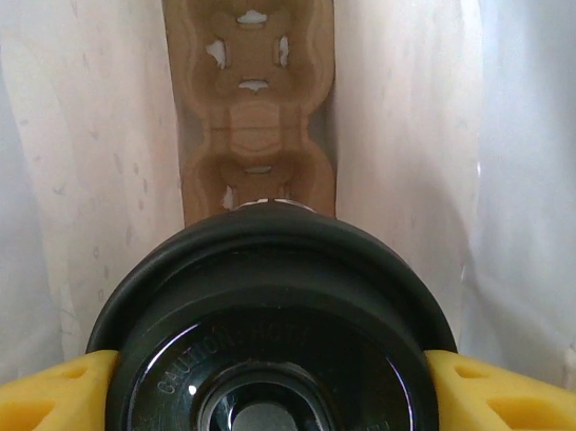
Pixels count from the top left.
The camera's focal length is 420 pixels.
Determine whether the spot at (248, 412) is positioned at a distance of less than 5 inches from the camera. Answer yes or no.
yes
depth from camera for the spot at (336, 13)
approx. 10.4 inches
Pick the farther one: the spot at (184, 7) or the spot at (200, 347).
the spot at (184, 7)
Range to the spot at (258, 229)?
approx. 3.2 inches
So how far away from us is the spot at (183, 103) in this picture?
approx. 11.0 inches
Calculate the distance from the spot at (183, 103) to the spot at (184, 7).
approx. 2.4 inches
Along the viewing direction, how far away is the spot at (292, 169)?
approx. 12.3 inches
Give an estimate of the distance between the spot at (292, 169) and the spot at (248, 412).
approx. 9.9 inches
